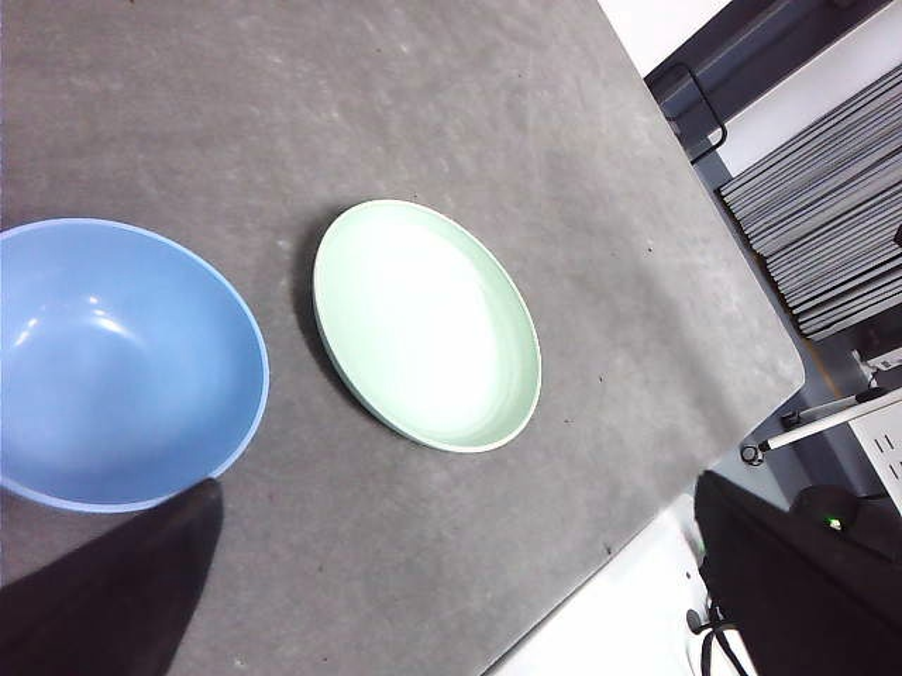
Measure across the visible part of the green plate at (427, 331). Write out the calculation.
Actual size ≈ 19.7 cm
Edge pixels: (353, 207), (497, 446)
Apparent size = √((497 − 353)² + (446 − 207)²) = 279 px
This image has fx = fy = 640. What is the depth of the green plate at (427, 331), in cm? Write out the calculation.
Distance from the camera = focal length × actual size / apparent size = 640 × 19.7 / 279 = 45.2 cm
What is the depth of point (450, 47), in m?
0.689
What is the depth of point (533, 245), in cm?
62.5
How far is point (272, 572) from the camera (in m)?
0.332
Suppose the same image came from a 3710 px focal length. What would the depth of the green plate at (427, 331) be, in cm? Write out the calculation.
Distance from the camera = focal length × actual size / apparent size = 3710 × 19.7 / 279 = 262.0 cm
